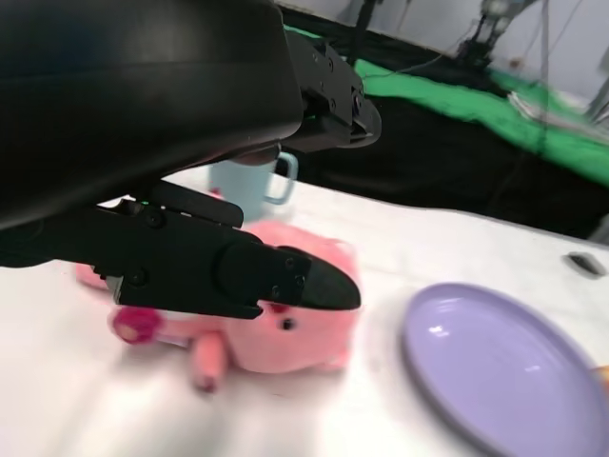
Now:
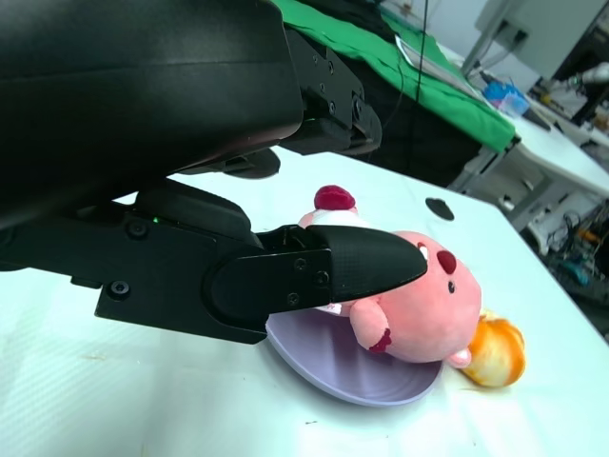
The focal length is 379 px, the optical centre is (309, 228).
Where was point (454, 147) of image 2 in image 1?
[586, 198]
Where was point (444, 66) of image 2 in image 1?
[567, 112]
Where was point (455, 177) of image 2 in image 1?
[593, 230]
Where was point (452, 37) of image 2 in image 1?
[572, 82]
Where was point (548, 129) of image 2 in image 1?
out of view
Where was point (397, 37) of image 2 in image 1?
[511, 93]
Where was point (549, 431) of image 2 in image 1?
out of view
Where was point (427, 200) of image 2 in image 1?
[564, 256]
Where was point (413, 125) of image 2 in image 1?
[537, 178]
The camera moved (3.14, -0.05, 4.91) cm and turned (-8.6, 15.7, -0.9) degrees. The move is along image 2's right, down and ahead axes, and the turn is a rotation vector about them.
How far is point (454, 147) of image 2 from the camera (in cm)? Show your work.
Same point in image 1: (586, 198)
Lens distortion: small
Corrected for the turn = (586, 198) rotated by (8.6, -15.7, 0.9) degrees = (455, 151)
Shift in y = 151 - 147 = 4 px, too small to triangulate
Estimated depth ≈ 97.9 cm
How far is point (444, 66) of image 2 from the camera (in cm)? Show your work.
Same point in image 1: (567, 112)
Lens distortion: small
Corrected for the turn = (567, 112) rotated by (8.6, -15.7, 0.9) degrees = (447, 70)
Shift in y = 70 - 66 = 4 px, too small to triangulate
Estimated depth ≈ 116.6 cm
